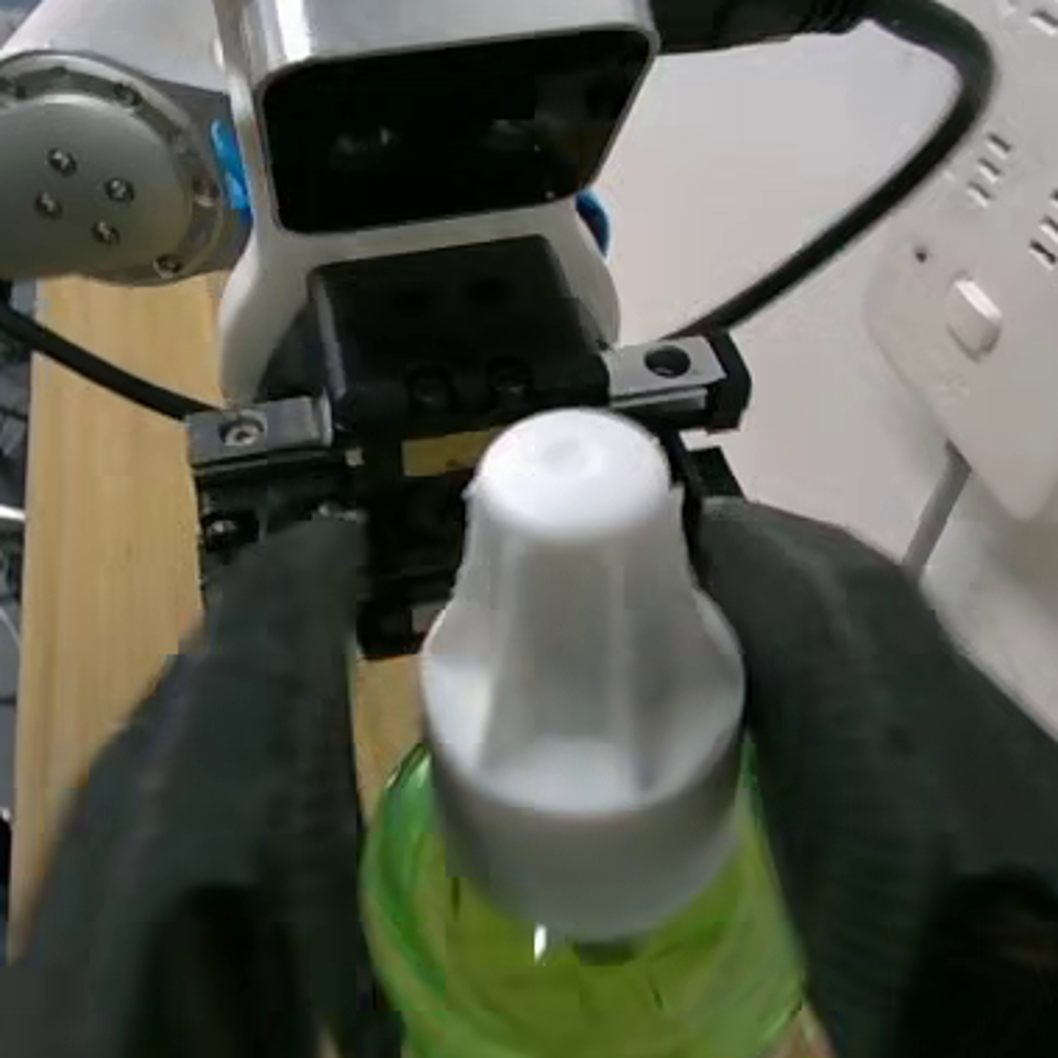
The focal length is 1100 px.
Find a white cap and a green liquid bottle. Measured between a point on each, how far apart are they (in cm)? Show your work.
White cap: pixel (577, 661), depth: about 8.2 cm
Green liquid bottle: pixel (577, 931), depth: about 9.1 cm
Difference in the image plane: about 2.4 cm
Depth difference = 9.1 - 8.2 = 0.9 cm
Straight-line distance = sqrt(difference in the image plane^2 + depth difference^2) = sqrt(2.4^2 + 0.9^2) = 2.6 cm
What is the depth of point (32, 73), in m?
0.226
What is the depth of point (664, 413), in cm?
14.9
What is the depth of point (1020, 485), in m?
0.252
